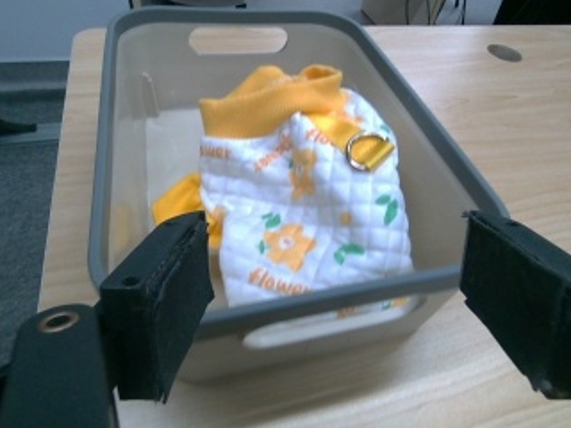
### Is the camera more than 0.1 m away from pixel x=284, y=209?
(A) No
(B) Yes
(B)

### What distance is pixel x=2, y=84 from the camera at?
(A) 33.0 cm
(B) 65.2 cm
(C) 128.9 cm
(C)

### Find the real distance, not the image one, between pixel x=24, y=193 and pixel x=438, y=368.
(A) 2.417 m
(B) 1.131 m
(B)

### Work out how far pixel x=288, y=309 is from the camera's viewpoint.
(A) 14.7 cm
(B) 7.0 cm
(A)

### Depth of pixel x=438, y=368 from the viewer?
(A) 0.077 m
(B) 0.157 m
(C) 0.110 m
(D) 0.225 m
(D)

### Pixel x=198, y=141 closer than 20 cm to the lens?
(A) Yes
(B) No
(B)

